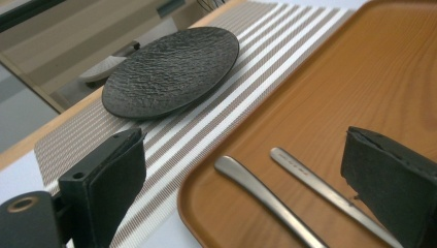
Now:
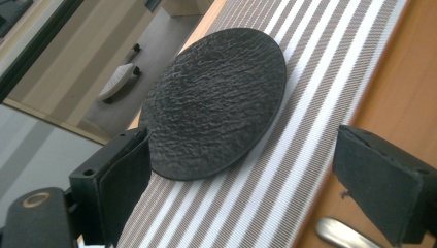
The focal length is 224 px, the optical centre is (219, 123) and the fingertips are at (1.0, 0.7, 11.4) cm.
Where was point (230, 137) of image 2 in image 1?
[179, 97]
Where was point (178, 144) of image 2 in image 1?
[137, 97]
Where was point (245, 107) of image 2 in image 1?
[199, 80]
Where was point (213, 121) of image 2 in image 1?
[171, 86]
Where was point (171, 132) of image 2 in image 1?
[134, 89]
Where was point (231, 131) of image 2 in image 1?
[181, 94]
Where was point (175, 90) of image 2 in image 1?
[150, 61]
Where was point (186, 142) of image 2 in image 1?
[143, 96]
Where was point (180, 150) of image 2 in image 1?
[136, 101]
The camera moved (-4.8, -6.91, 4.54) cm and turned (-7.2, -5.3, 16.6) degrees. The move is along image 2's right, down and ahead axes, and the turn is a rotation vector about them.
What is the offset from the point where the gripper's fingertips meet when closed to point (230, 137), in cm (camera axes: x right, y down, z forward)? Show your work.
Match in image 1: (179, 97)
Lens distortion: small
With the camera's turn undone = (179, 97) rotated by (7.2, 5.3, -16.6) degrees = (189, 79)
Disparity in y = 79 - 137 = -58 px
Pixels from centre = 79 - 123 = -44 px
Depth = (focal length * move down - pixels from centre * move ahead) / disparity = (224 * (-6.91) - (-44) * 4.54) / (-58) = (-1547.84 - (-199.76)) / (-58) = -1348.08 / (-58) = 23.2 cm
Right of the camera = (x - centre x) * depth / focal length = (230 - 219) * 23.2 / 224 = 1.1 cm
Down from the camera = (y - centre y) * depth / focal length = (137 - 123) * 23.2 / 224 = 1.4 cm
From the fingertips = (right, down, depth) - fingertips = (1.1, 1.4, 23.2) - (1.0, 0.7, 11.4) = (0.1, 0.7, 11.8) cm
If I closed now, would that point be between the fingertips? no
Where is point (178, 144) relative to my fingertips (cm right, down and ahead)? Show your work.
Match in image 1: (137, 97)
Lens distortion: small
With the camera's turn undone = (137, 97) rotated by (7.2, 5.3, -16.6) degrees = (151, 91)
Disparity in y = 91 - 144 = -53 px
Pixels from centre = 91 - 123 = -32 px
Depth = (focal length * move down - pixels from centre * move ahead) / disparity = (224 * (-6.91) - (-32) * 4.54) / (-53) = (-1547.84 - (-145.28)) / (-53) = -1402.56 / (-53) = 26.5 cm
Right of the camera = (x - centre x) * depth / focal length = (178 - 219) * 26.5 / 224 = -4.9 cm
Down from the camera = (y - centre y) * depth / focal length = (144 - 123) * 26.5 / 224 = 2.5 cm
From the fingertips = (right, down, depth) - fingertips = (-4.9, 2.5, 26.5) - (1.0, 0.7, 11.4) = (-5.9, 1.8, 15.1) cm
If I closed now, would that point be between the fingertips? no
